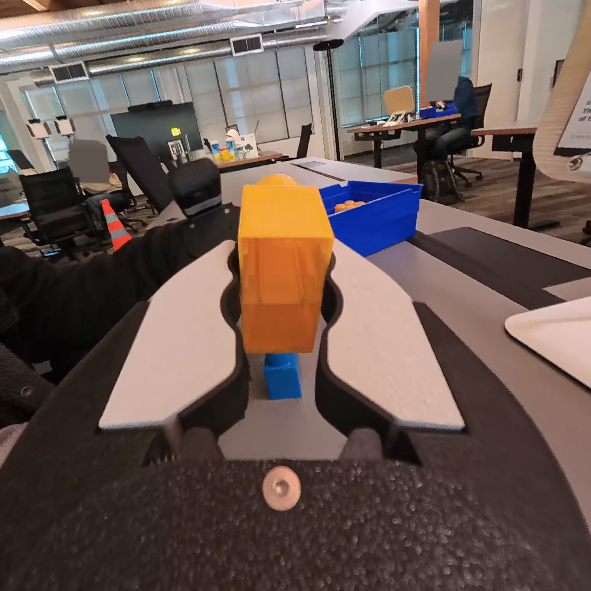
- Guess how far the spot at pixel column 494, row 5 is from the lens.
- 425.1 centimeters
- Measure the straight-line distance from the spot at pixel column 362, row 357 to the spot at pixel column 494, row 5.
- 650.4 centimeters
- Tell me the distance from the viewpoint to the spot at pixel column 265, row 305.
- 11.6 centimeters
- Which of these is closer to the viewer: the spot at pixel column 280, row 580 or the spot at pixel column 460, row 176?
- the spot at pixel column 280, row 580
